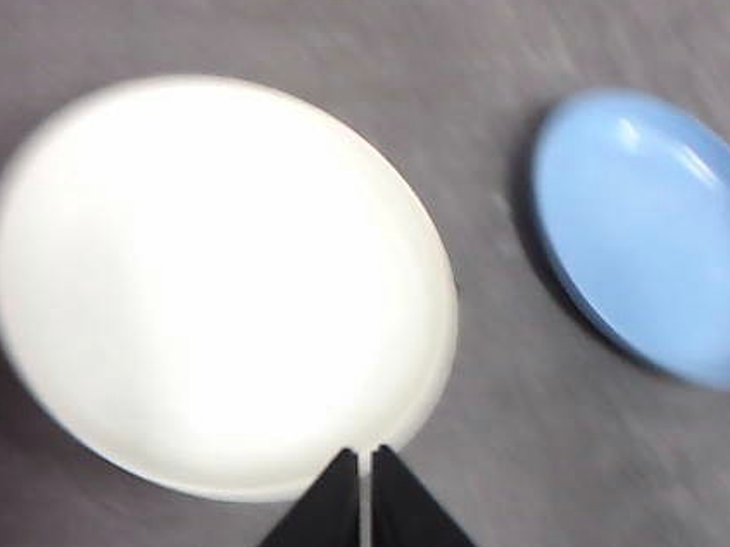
Operator: Given the gripper's current pointing direction, how far ahead of the fingertips is the blue plate at (673, 238)?
[A] 37.1 centimetres
[B] 69.8 centimetres
[C] 247.0 centimetres
[D] 131.3 centimetres
Robot: A
Operator: If the gripper were to line up with the blue plate at (673, 238), would it shift left or right?
[A] right
[B] left
Robot: A
